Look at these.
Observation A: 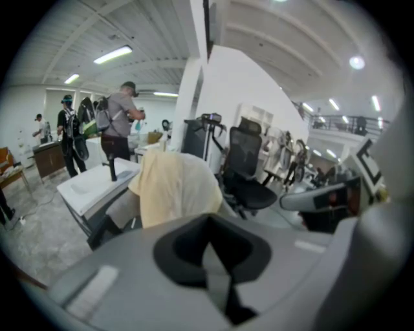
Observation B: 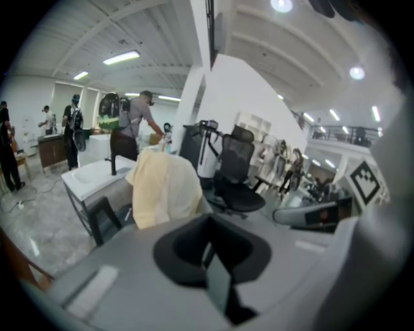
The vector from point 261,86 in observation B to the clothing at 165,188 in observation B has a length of 3.67 m.
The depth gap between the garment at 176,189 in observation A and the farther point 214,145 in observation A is 1.07 m.
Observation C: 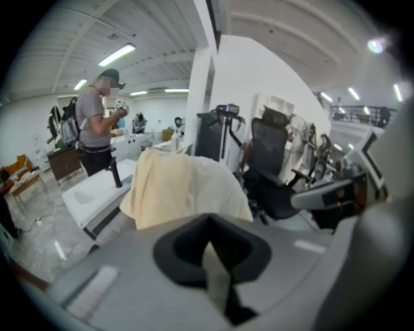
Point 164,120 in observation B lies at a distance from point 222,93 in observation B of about 3.80 m.
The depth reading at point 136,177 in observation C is 0.22 m.
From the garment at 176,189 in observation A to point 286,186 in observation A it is 3.15 m.
